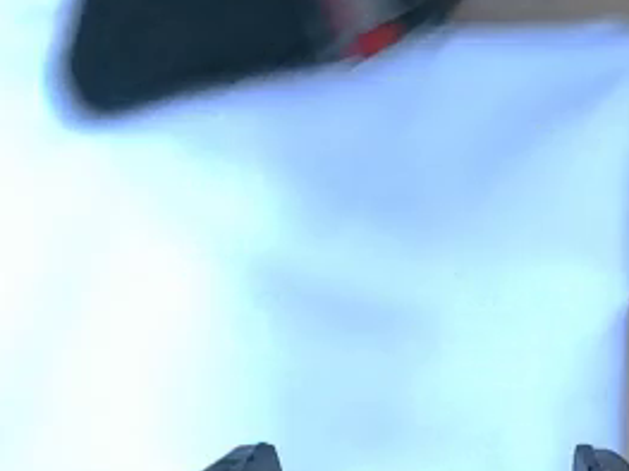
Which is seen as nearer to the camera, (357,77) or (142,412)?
(142,412)

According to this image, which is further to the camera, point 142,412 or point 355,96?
point 355,96

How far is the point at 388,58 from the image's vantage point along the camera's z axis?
265mm

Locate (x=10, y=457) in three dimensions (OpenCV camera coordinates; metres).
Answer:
(-0.074, 0.055, 0.238)

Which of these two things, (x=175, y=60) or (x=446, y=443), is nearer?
(x=175, y=60)

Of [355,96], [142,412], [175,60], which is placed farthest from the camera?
[355,96]

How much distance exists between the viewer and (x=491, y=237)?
0.256m

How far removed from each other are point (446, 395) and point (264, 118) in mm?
88

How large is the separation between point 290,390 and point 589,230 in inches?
3.71

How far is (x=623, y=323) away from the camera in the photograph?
0.252m

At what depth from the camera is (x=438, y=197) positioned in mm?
257

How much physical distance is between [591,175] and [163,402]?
0.132 m

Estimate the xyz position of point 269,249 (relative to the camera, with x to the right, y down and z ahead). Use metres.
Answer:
(-0.011, 0.004, 0.252)

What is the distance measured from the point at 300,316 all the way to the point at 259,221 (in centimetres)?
2.7

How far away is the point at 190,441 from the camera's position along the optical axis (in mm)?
240

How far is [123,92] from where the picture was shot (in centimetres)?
21.9

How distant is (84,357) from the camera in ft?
0.800

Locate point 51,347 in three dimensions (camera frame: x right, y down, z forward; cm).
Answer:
(-6.5, 2.9, 24.4)

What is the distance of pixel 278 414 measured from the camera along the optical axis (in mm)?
243

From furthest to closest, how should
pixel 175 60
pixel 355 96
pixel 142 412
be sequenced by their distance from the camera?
pixel 355 96, pixel 142 412, pixel 175 60

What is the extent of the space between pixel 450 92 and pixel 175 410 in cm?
11.4

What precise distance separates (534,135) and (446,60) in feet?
0.105

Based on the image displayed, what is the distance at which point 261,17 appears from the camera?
193mm
